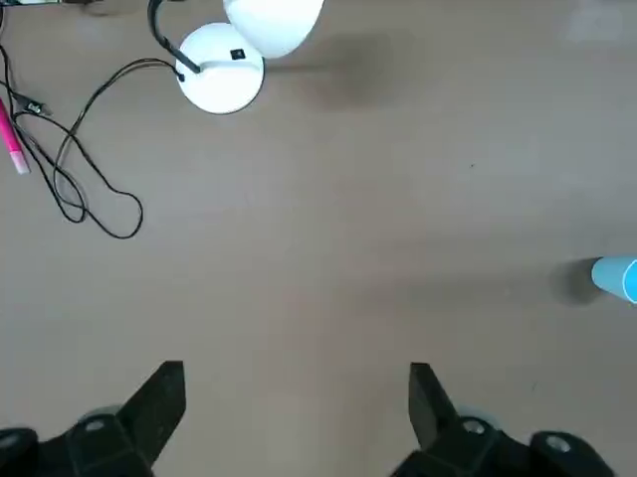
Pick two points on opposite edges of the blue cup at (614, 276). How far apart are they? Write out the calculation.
Physical size ~ 6.2 cm
Opposite edges: (614, 256), (614, 294)
Apparent size = 294 - 256 = 38 px
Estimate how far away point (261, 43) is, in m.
0.37
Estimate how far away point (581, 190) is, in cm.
63.7
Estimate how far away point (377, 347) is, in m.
0.66
